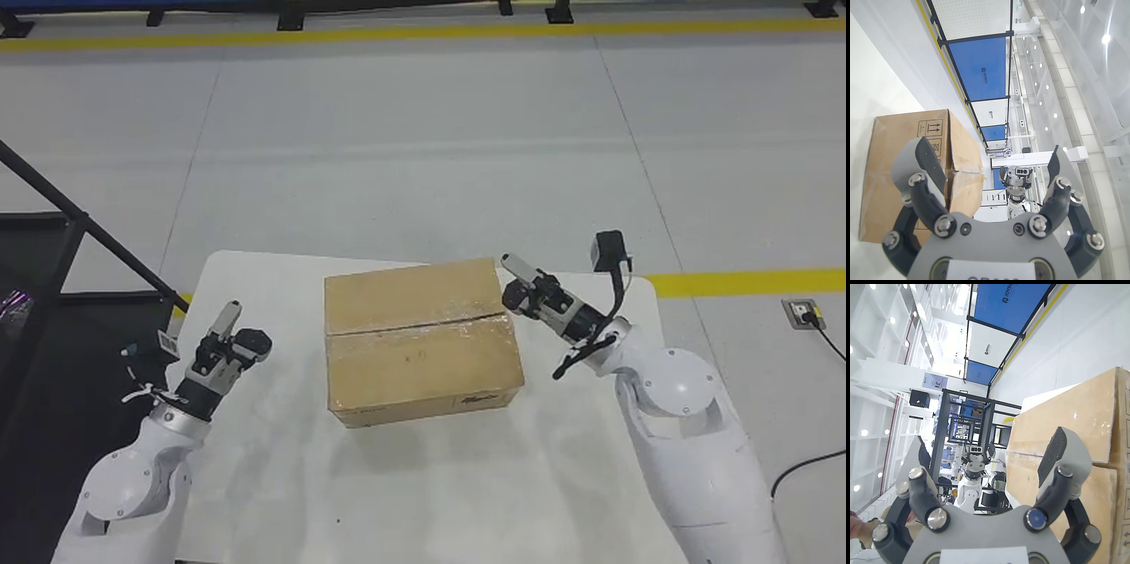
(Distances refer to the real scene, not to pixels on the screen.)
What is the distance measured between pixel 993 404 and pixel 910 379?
349.9cm

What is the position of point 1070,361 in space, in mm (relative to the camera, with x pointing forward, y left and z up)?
(1269, -822, 634)

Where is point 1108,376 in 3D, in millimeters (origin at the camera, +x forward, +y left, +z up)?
(151, -148, 59)

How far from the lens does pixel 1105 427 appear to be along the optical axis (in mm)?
145

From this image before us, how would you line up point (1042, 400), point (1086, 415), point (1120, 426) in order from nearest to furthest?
1. point (1120, 426)
2. point (1086, 415)
3. point (1042, 400)

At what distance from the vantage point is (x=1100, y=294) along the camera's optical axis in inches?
39.66

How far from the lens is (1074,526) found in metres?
0.065

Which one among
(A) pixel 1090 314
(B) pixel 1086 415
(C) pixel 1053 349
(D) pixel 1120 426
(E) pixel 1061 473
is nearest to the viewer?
(E) pixel 1061 473

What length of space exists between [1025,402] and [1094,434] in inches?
24.22

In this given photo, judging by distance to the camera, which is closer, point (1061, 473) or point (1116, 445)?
point (1061, 473)

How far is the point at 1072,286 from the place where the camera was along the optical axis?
1.387m

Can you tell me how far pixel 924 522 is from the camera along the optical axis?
59 millimetres

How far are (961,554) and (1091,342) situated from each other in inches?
61.24

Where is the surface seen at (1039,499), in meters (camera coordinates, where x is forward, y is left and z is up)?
(0.064, -0.024, -0.038)

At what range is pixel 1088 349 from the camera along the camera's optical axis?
3.549ft

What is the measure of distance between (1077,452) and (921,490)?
8.9 centimetres

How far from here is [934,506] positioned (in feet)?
0.207

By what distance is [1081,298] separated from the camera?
124.3cm

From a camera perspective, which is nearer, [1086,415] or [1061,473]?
[1061,473]

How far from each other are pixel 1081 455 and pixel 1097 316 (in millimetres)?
1637

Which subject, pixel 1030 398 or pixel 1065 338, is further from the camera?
pixel 1065 338

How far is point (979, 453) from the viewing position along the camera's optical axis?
0.597 metres

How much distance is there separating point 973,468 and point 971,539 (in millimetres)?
475
